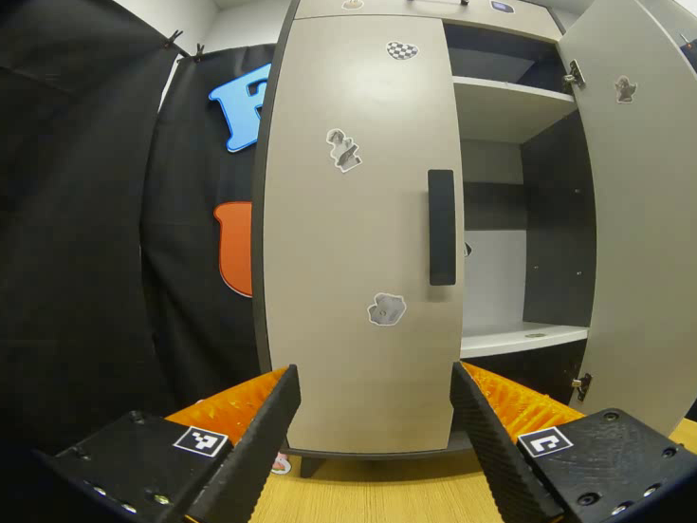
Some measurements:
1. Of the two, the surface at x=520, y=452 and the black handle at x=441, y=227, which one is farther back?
black handle at x=441, y=227
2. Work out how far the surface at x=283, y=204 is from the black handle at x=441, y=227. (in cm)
18.4
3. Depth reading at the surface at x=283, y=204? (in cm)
34.7
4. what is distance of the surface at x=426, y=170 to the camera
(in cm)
33.7
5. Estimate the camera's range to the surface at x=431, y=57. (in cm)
32.2
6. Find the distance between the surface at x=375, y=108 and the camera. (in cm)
33.3
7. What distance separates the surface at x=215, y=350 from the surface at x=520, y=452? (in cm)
86.1
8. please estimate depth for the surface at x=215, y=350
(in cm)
77.5
